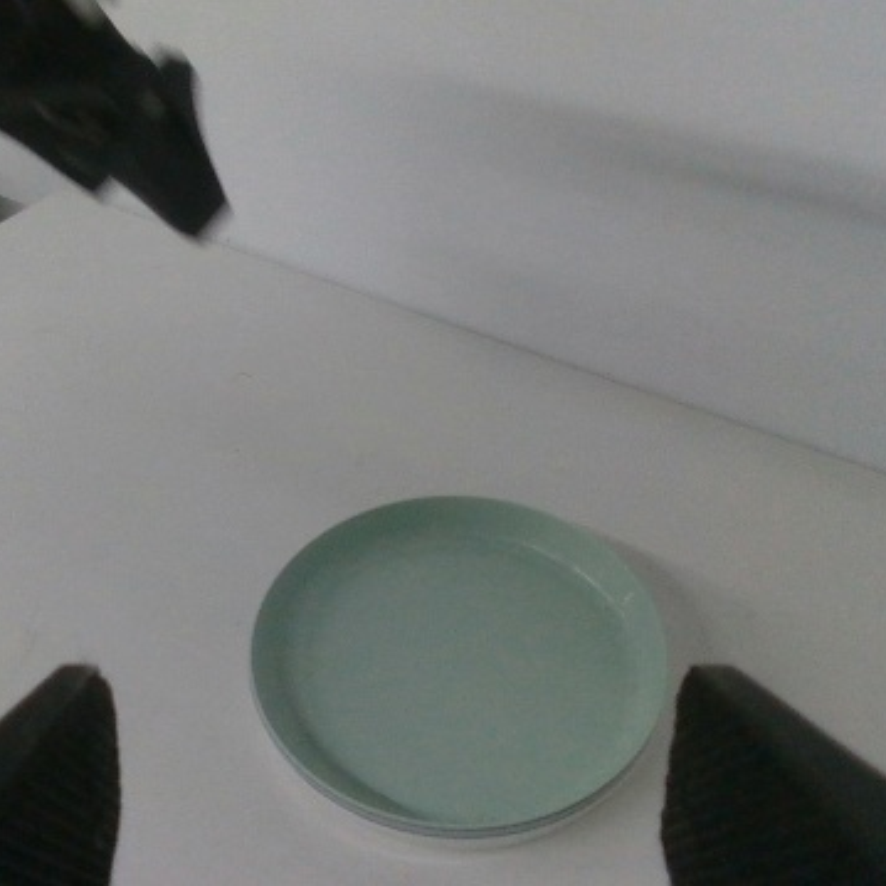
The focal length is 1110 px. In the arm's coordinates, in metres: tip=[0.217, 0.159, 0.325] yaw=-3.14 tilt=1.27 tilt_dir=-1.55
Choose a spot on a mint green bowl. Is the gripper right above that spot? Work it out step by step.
Mint green bowl: pixel (462, 650)
Spot straight below the gripper: below the picture
Error right in the picture: about 0.030 m
Error up in the picture: about 0.280 m
Picture right, in the arm's axes = (cos(yaw), sin(yaw)) = (cos(-3.14), sin(-3.14)) = (-1.000, -0.002)
Picture up, in the arm's axes = (-sin(yaw), cos(yaw)) = (0.002, -1.000)
Move = error right * picture right + error up * picture up = 0.030 * (-1.000, -0.002) + 0.280 * (0.002, -1.000) = (-0.029, -0.280) m
Target = tip + move = (0.217, 0.159) + (-0.029, -0.280) = (0.188, -0.121) m
Length of the move = sqrt((-0.029)^2 + (-0.280)^2) = 0.281 m
Lined up (within 0.02 m)? 0.281 >= 0.02, so no
